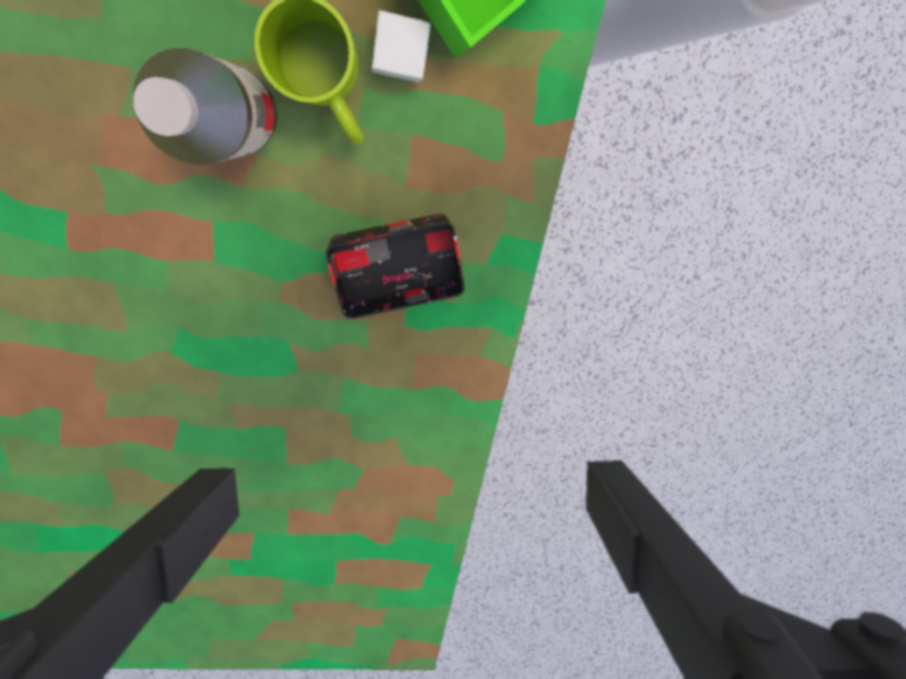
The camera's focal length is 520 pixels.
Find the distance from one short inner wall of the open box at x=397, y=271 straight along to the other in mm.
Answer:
111
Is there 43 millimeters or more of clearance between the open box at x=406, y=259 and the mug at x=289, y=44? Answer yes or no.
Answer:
Yes
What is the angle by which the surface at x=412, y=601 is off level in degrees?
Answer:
0
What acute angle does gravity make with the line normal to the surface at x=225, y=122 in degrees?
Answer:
56
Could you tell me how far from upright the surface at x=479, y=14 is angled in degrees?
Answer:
90
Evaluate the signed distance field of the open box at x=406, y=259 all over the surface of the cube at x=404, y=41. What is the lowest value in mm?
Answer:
113
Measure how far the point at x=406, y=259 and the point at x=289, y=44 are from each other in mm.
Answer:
203
